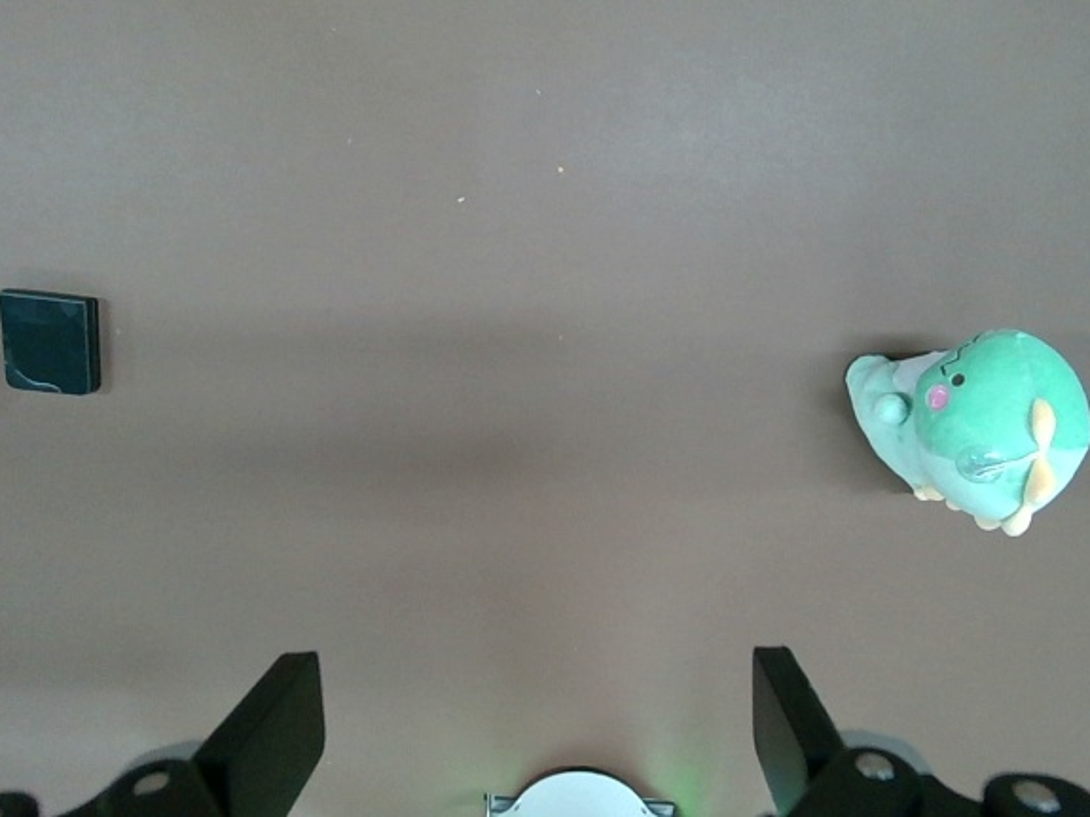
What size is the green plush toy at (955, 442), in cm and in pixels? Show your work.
Physical size ≈ 15.6 cm
Edge pixels: (880, 457), (1089, 416)
Size in pixels = √((1089 - 880)² + (457 - 416)²) = 213 px
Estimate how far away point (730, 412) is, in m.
0.628
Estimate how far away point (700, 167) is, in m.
0.580
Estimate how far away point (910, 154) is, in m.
0.575
